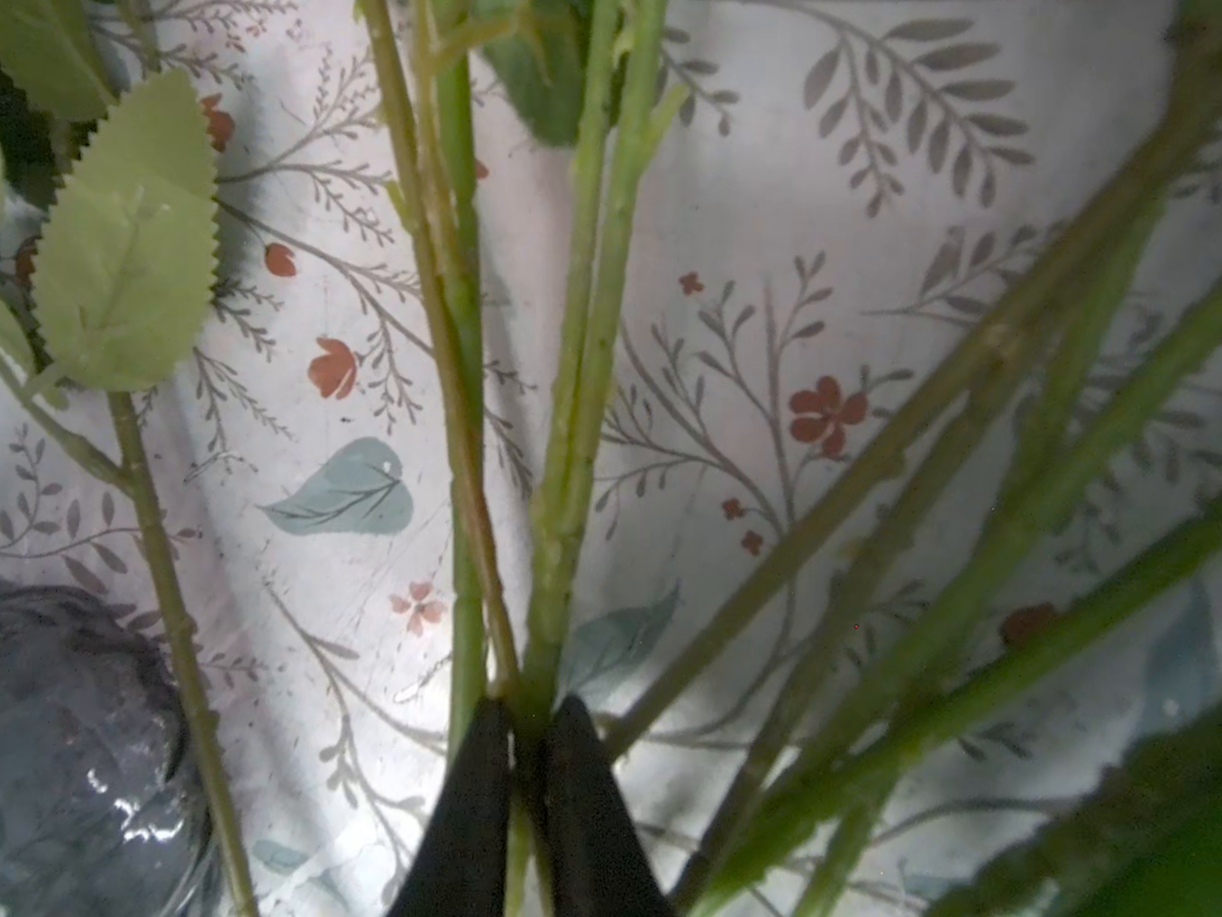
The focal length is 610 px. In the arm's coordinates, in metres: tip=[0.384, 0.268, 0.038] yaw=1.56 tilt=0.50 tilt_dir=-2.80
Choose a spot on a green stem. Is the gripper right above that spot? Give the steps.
Green stem: at (567, 512)
Spot straight below the gripper: (531, 714)
Error right in the picture: about 0.004 m
Error up in the picture: about 0.027 m
Picture right, in the arm's axes = (cos(yaw), sin(yaw)) = (cos(1.56), sin(1.56)) = (0.011, 1.000)
Picture up, in the arm's axes = (-sin(yaw), cos(yaw)) = (-1.000, 0.011)
Move = error right * picture right + error up * picture up = 0.004 * (0.011, 1.000) + 0.027 * (-1.000, 0.011) = (-0.027, 0.004) m
New position = tip + move = (0.384, 0.268) + (-0.027, 0.004) = (0.357, 0.272) m
Length of the move = sqrt((-0.027)^2 + 0.004^2) = 0.027 m
Lined up (within 0.02 m)? 0.027 >= 0.02, so no
